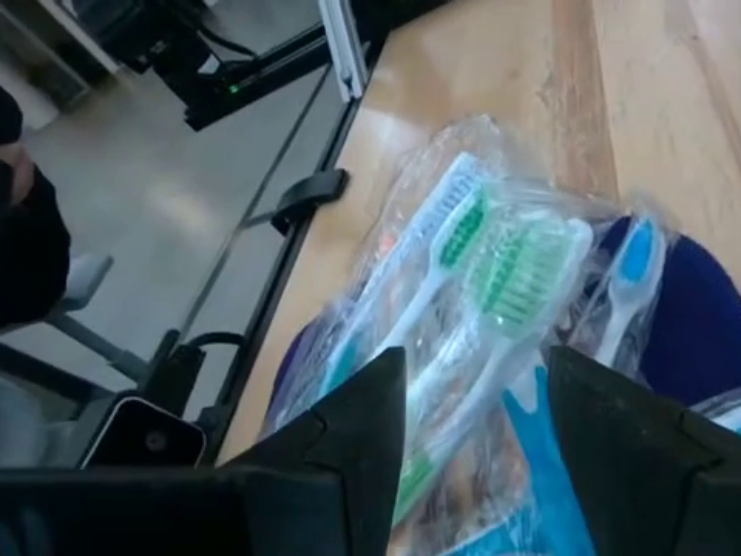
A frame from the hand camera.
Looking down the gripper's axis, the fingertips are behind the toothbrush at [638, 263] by 5.1 cm.
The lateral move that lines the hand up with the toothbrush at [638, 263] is 5.5 cm to the right.
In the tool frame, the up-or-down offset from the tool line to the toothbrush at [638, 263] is 0.6 cm up.
